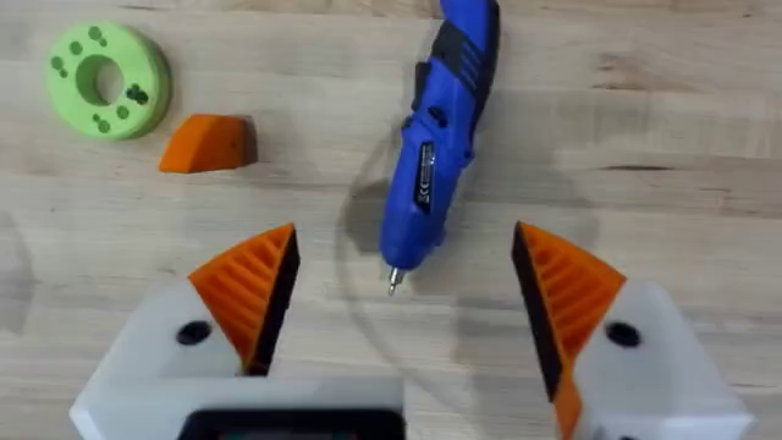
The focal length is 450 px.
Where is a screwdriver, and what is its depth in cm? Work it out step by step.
Pixel: (435, 135)
Edge pixels: (401, 134), (472, 152)
Size in pixels = √((472 - 401)² + (152 - 134)²) = 73 px
Actual size ≈ 5.2 cm
Distance from the camera = focal length · actual size / size in pixels = 450 · 5.2 / 73 = 32.1 cm
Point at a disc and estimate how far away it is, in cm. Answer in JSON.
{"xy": [109, 81], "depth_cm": 35.7}
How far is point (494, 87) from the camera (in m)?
0.342
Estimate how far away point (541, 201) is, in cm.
35.3
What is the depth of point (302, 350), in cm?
38.2
